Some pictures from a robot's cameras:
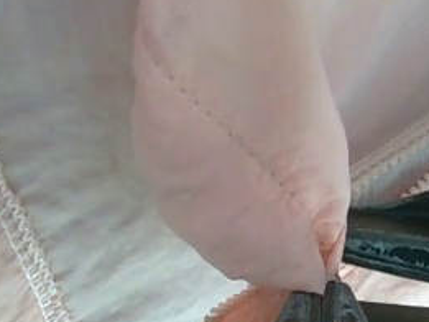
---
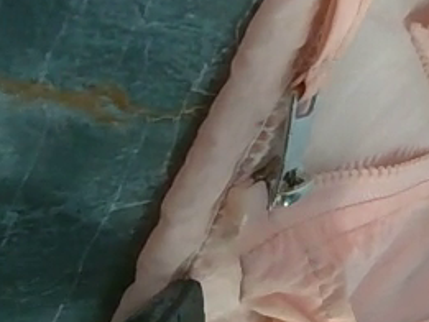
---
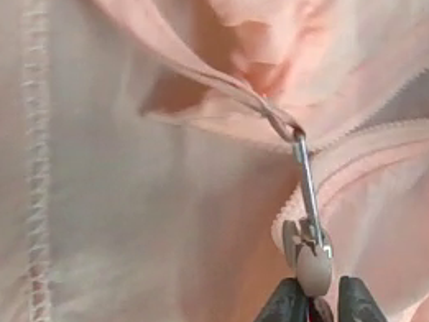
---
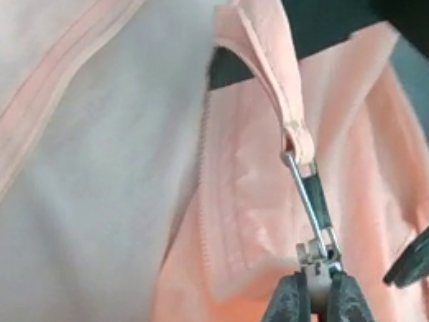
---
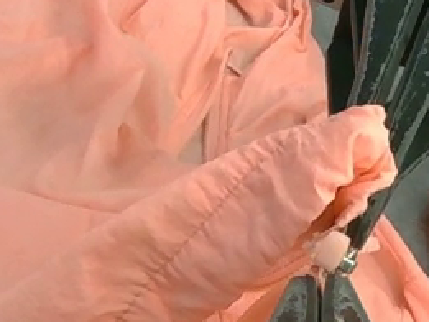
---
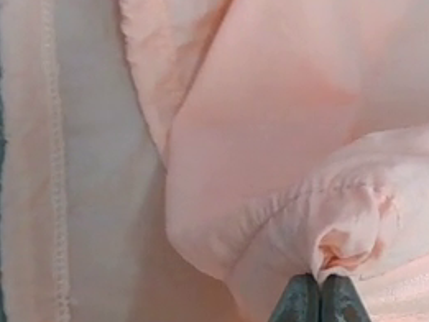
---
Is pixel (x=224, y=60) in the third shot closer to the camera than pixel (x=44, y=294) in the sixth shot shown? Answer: Yes
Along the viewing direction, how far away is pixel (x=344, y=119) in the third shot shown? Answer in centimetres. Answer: Roughly 22.4 cm
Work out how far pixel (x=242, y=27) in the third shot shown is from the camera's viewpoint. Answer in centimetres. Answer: Roughly 15.1 cm
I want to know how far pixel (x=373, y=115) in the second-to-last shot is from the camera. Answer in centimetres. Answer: Roughly 15.3 cm
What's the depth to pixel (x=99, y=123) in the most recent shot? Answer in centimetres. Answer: Roughly 28.0 cm
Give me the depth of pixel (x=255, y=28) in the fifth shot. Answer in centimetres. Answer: Roughly 61.1 cm
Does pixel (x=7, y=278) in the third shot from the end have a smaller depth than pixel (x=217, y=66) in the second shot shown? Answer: No
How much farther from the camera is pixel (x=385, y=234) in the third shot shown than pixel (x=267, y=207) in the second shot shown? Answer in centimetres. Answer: 9.4 cm
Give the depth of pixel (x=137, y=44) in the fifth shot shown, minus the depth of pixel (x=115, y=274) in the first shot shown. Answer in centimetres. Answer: 34.7 cm
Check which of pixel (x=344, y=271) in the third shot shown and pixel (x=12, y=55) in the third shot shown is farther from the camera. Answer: Pixel (x=344, y=271) in the third shot shown
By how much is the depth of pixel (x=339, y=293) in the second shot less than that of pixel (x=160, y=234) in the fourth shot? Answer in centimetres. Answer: 14.1 cm
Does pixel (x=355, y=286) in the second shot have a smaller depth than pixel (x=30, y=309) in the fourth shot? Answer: Yes
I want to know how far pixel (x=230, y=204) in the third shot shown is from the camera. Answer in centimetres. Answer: Roughly 19.1 cm
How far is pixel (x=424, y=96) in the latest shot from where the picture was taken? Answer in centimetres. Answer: Roughly 35.3 cm
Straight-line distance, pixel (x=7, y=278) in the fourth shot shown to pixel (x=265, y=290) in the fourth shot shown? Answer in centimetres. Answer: Roughly 10.8 cm
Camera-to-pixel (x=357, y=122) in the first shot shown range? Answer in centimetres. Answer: Roughly 18.6 cm
